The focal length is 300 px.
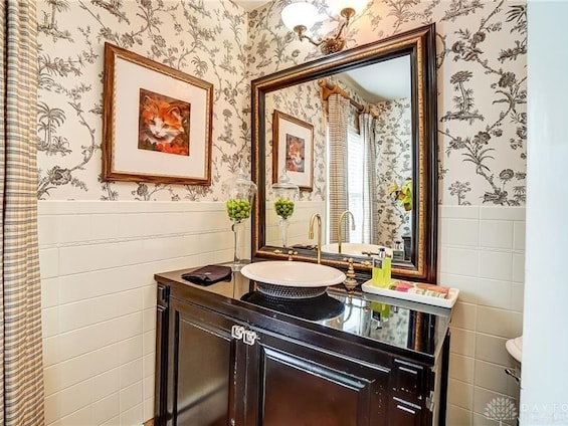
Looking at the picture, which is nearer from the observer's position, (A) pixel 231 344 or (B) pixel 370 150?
(A) pixel 231 344

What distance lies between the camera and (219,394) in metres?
1.18

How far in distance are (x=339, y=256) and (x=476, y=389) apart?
76 centimetres

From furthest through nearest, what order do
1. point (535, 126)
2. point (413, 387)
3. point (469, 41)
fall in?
point (469, 41) > point (413, 387) > point (535, 126)

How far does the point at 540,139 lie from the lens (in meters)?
0.41

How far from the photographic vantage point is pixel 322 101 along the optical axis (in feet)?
5.32

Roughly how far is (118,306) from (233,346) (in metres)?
0.63

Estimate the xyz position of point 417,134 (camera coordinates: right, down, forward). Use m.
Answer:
(0.57, -0.34, 1.28)

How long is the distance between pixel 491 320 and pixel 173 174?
1.56 metres

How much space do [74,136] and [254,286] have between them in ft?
3.22

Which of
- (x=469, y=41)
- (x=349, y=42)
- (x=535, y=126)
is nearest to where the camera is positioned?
(x=535, y=126)

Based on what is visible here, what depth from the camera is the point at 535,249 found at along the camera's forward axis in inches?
16.4

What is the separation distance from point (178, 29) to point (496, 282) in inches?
74.6

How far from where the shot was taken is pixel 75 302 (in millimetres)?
1240

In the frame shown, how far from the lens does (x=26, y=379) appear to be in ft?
3.38

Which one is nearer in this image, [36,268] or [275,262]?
[36,268]

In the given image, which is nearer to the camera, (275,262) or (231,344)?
(231,344)

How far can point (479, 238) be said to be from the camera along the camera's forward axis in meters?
1.19

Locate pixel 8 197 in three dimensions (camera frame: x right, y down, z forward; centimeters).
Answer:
(-89, -5, 96)

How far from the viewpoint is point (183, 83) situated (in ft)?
5.19

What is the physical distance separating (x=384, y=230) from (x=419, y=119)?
1.67 ft

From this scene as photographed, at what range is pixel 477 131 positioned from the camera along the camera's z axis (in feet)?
3.91

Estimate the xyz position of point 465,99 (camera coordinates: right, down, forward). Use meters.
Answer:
(0.73, -0.46, 1.21)
